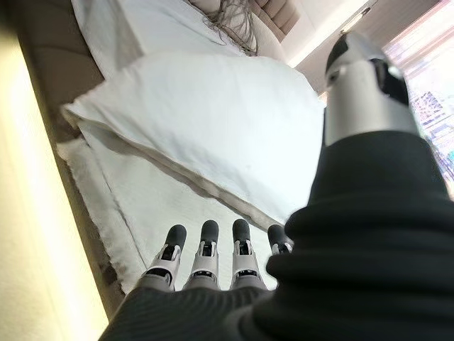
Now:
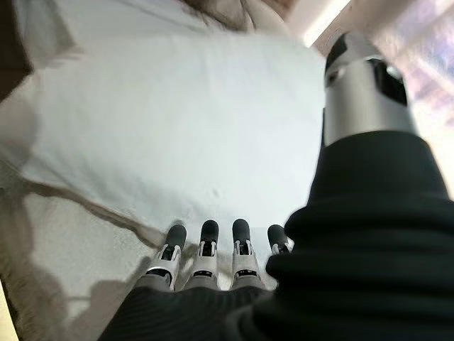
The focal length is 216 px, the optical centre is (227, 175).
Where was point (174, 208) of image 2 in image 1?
[224, 172]
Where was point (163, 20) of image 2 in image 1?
[192, 31]
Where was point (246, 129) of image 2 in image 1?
[263, 130]
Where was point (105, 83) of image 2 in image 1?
[176, 83]
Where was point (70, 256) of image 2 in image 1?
[145, 196]
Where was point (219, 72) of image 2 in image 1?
[245, 86]
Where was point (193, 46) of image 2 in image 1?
[228, 64]
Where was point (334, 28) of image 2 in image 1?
[319, 55]
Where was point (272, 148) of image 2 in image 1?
[278, 145]
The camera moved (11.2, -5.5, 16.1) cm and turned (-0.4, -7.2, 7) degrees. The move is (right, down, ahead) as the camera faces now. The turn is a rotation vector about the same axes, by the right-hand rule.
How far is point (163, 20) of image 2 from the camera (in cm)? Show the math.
In image 1: (192, 31)
Lens distortion: small
Corrected for the turn = (192, 31) rotated by (0.4, 7.2, -7) degrees = (202, 35)
Shift in x = 202 - 163 = 39 px
Pixels from centre = 202 - 227 = -25 px
Depth = (focal length * move right - pixels from centre * move ahead) / shift = (216 * 11.2 - (-25) * 16.1) / 39 = (2419.2 - (-402.5)) / 39 = 2821.7 / 39 = 72.4 cm
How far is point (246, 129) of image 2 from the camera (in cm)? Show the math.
In image 1: (263, 130)
Lens distortion: small
Corrected for the turn = (263, 130) rotated by (0.4, 7.2, -7) degrees = (286, 121)
Shift in x = 286 - 246 = 40 px
Pixels from centre = 286 - 227 = 59 px
Depth = (focal length * move right - pixels from centre * move ahead) / shift = (216 * 11.2 - 59 * 16.1) / 40 = (2419.2 - 949.9) / 40 = 1469.3 / 40 = 36.7 cm
